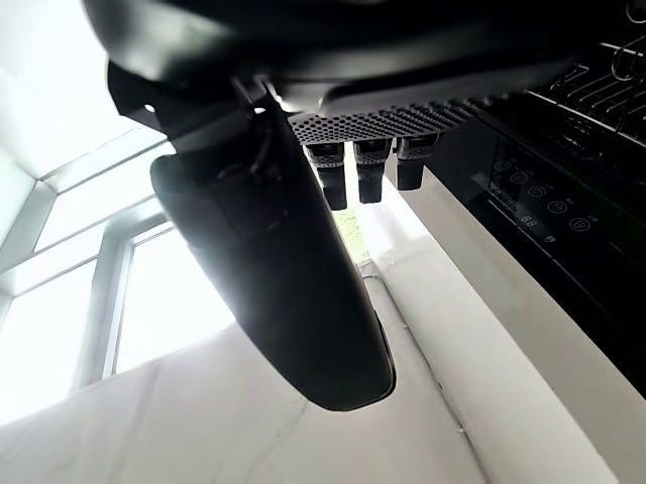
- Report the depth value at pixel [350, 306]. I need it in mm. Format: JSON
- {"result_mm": 70}
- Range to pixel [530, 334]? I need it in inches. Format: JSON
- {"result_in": 8.0}
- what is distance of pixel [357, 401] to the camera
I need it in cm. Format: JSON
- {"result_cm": 8.1}
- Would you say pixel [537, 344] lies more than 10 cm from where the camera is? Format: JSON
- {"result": true}
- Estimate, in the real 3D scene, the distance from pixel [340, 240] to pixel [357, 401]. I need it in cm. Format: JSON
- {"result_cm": 4.4}
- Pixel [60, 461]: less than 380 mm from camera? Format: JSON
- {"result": false}
